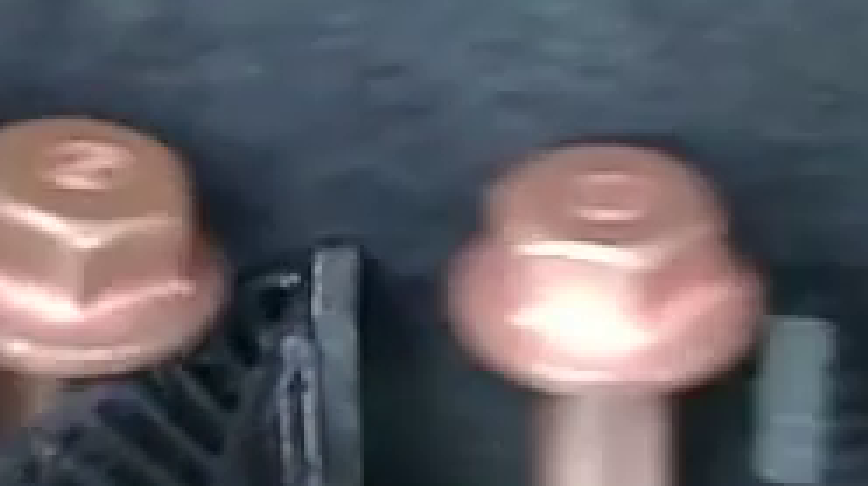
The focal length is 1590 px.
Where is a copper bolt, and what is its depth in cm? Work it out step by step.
Pixel: (71, 263)
Edges: (6, 132), (113, 371)
Size in pixels = √((113 - 6)² + (371 - 132)²) = 262 px
Physical size ≈ 1.7 cm
Distance from the camera = focal length × physical size / size in pixels = 1590 × 1.7 / 262 = 10.3 cm
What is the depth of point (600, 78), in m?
0.103
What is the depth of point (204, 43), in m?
0.102
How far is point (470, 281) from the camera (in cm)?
10.3
